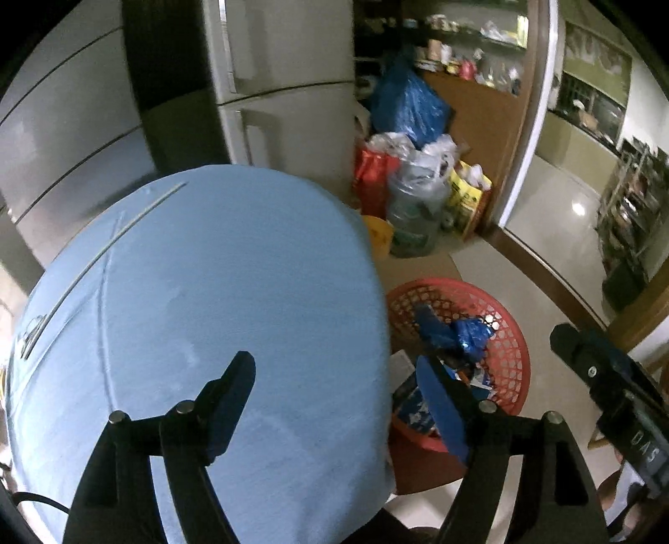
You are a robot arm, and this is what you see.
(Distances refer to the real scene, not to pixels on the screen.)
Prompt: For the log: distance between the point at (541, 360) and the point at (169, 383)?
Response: About 1215 mm

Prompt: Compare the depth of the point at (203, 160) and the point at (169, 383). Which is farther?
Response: The point at (203, 160)

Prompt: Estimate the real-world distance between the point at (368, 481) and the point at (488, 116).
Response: About 1329 mm

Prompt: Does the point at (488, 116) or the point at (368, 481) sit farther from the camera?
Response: The point at (488, 116)

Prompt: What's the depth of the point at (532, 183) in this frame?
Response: About 1785 mm

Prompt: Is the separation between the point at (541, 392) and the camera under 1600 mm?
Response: Yes

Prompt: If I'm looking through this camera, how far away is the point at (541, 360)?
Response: About 794 mm

